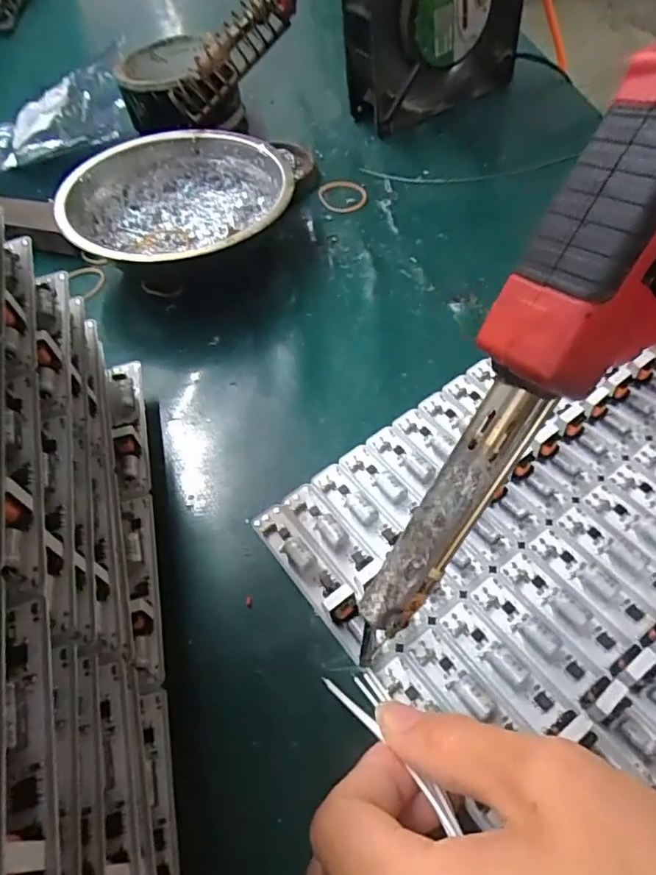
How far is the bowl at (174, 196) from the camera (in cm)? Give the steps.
Opposite edges: (54, 218), (295, 178)
True span ≈ 14.3 cm
Apparent span = sqrt((295 - 54)^2 + (218 - 178)^2) = 244 px
Focal length ≈ 560 px
Distance from the camera = focal length * true span / apparent span = 560 * 14.3 / 244 = 32.8 cm
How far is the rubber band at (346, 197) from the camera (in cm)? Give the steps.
Opposite edges: (318, 197), (368, 197)
True span ≈ 3.2 cm
Apparent span = 368 - 318 = 50 px
Distance from the camera = focal length * true span / apparent span = 560 * 3.2 / 50 = 35.8 cm
